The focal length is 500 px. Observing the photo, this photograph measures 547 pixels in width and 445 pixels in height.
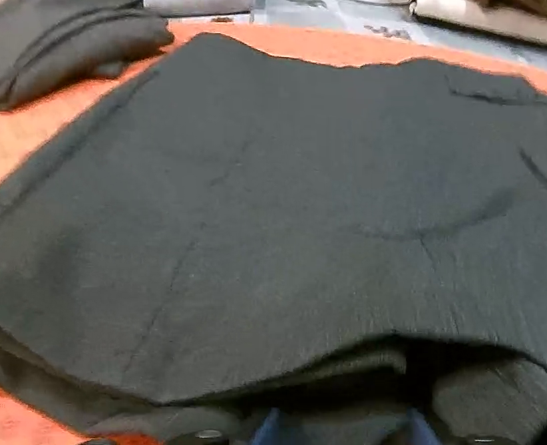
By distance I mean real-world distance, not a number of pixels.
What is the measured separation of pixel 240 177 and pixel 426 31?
1.442ft

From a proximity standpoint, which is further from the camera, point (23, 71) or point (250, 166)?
point (23, 71)

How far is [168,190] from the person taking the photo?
0.285m

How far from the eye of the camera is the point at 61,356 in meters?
0.183

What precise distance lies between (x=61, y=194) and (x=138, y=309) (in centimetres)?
11.0

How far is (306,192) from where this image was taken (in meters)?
0.286

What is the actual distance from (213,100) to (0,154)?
167 millimetres

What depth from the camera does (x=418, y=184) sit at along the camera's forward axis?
11.70 inches

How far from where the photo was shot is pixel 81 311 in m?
0.204

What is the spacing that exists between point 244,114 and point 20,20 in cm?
27.7

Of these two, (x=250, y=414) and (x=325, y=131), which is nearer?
(x=250, y=414)

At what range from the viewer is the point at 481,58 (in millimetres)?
541

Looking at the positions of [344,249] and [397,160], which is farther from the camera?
[397,160]

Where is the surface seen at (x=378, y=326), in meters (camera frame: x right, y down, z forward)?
(0.039, 0.039, 0.182)

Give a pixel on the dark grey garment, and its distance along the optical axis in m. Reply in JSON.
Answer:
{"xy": [327, 231], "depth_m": 0.260}

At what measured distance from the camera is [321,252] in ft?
0.800

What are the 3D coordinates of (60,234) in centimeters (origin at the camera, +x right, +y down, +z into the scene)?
(-11.1, 0.3, 24.6)

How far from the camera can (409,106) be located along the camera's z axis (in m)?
0.369
